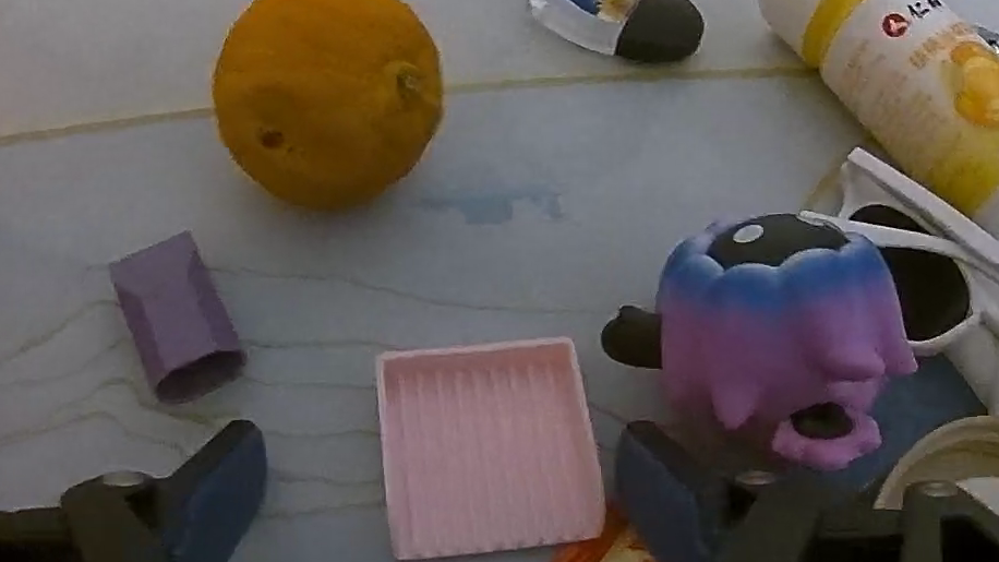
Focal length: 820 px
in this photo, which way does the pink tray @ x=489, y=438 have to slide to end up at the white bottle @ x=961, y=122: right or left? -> right
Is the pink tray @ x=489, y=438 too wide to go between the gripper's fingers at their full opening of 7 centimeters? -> no
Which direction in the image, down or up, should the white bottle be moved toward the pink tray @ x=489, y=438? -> down
